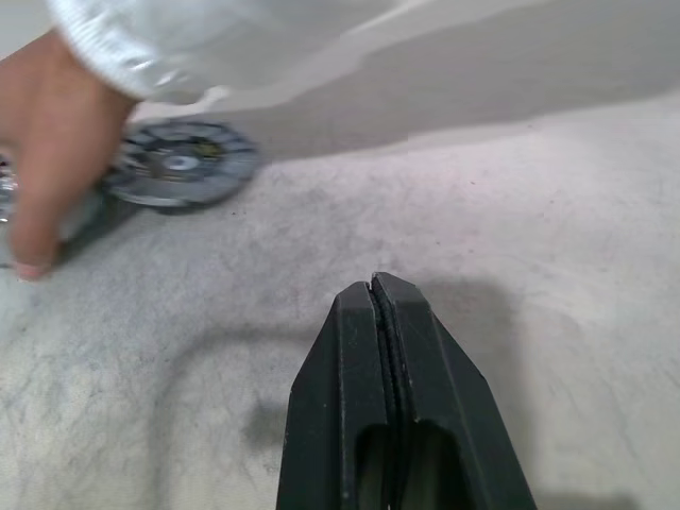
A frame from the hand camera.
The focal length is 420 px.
pixel column 339, row 324 camera range	7.5 centimetres.
pixel column 541, row 198 camera range	19.3 centimetres.
pixel column 568, row 231 camera range	17.7 centimetres.
pixel column 397, row 227 camera range	19.5 centimetres.
pixel column 181, row 406 camera range	15.3 centimetres.
pixel column 505, row 273 camera range	16.8 centimetres.
pixel column 490, row 233 camera depth	18.4 centimetres.
